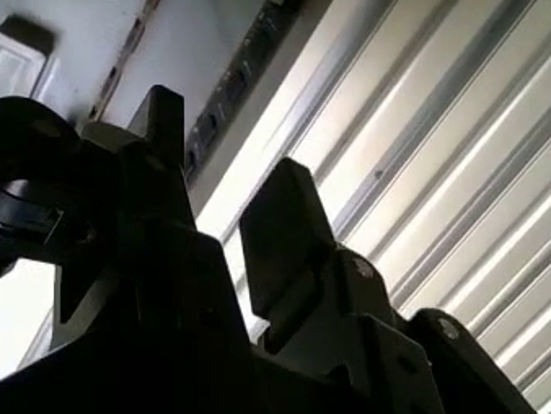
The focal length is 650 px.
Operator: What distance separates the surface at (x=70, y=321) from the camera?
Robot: Around 10.0 centimeters
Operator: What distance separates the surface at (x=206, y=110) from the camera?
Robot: Around 21.3 centimeters
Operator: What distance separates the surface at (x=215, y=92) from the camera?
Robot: Around 21.1 centimeters
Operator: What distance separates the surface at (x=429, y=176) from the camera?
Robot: Around 24.8 centimeters
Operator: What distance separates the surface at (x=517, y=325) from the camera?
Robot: Around 29.1 centimeters
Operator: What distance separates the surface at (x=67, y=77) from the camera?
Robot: Around 20.3 centimeters
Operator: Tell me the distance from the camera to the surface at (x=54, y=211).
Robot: Around 9.9 centimeters
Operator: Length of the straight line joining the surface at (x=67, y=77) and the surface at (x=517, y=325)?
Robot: Around 21.2 centimeters
